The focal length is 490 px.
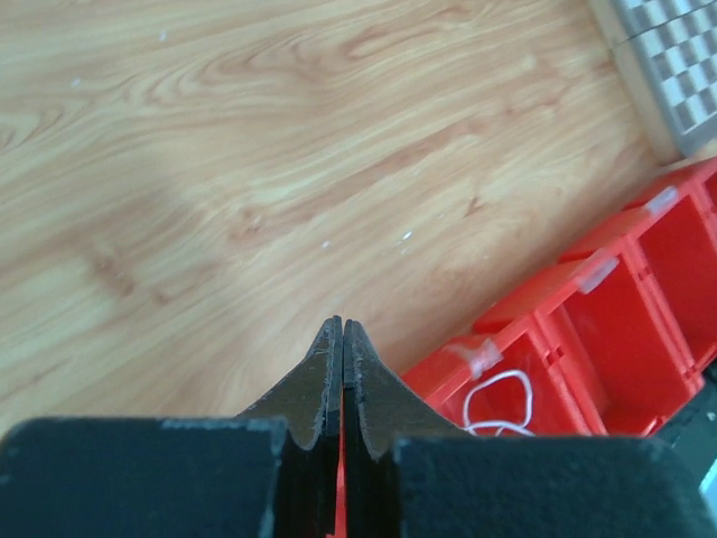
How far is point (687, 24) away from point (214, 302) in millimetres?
636

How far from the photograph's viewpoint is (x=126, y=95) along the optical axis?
298mm

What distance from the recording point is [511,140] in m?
0.449

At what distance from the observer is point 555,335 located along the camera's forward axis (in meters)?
0.324

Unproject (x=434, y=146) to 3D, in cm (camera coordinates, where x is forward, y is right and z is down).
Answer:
(40.5, 6.3, -10.2)

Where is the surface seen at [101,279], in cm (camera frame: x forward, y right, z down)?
(27.6, -14.9, 0.6)

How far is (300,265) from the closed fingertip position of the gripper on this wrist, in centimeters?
18.9

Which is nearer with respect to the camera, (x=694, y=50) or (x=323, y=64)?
(x=323, y=64)

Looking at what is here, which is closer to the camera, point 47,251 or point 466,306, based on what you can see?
point 47,251

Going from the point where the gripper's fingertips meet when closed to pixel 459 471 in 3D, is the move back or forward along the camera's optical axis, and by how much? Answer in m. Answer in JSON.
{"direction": "back", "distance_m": 0.117}

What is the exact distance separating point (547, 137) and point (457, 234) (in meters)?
0.158

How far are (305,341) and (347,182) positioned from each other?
4.80 inches

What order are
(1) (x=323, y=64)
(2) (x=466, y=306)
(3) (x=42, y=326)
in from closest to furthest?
(3) (x=42, y=326) < (1) (x=323, y=64) < (2) (x=466, y=306)

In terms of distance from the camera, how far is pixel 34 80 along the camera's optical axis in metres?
0.276

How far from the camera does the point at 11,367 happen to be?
0.818 ft

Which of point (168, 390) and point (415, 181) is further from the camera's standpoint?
point (415, 181)

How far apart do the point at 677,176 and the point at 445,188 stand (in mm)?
261

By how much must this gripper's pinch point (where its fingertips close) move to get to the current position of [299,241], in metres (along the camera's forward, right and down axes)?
(0.187, -0.036, -0.038)

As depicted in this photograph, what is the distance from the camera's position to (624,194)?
20.26 inches

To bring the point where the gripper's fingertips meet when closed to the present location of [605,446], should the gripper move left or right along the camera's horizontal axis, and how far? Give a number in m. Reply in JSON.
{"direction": "right", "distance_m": 0.022}

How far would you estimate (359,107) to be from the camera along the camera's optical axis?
0.377m

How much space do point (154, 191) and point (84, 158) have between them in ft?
0.138

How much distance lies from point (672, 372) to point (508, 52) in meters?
0.318

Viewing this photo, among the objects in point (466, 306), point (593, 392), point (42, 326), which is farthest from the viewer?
point (593, 392)

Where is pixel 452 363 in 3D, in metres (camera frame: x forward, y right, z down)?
(0.301, 0.058, 0.059)

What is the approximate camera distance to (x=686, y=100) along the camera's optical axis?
55.3cm

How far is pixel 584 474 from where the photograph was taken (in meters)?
0.032
